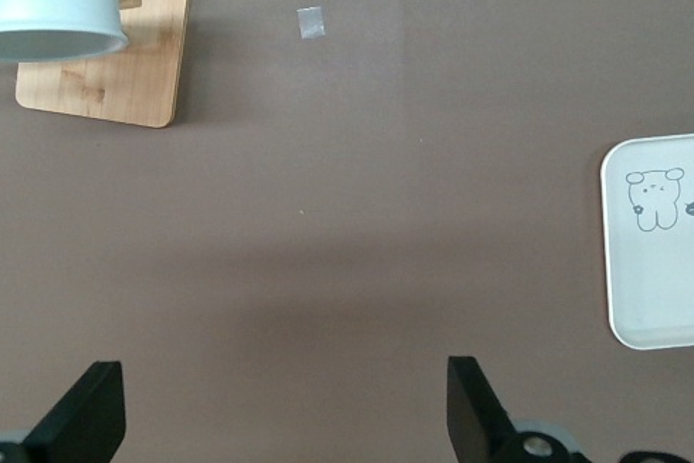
<question>What's the approach distance from the fingertips to the small pale scrap near (308, 16)?</question>
<answer>40.5 cm</answer>
<question>Per the end effector's camera, does it need to go up or down to point at the small pale scrap near (308, 16)?</question>
<answer>up</answer>
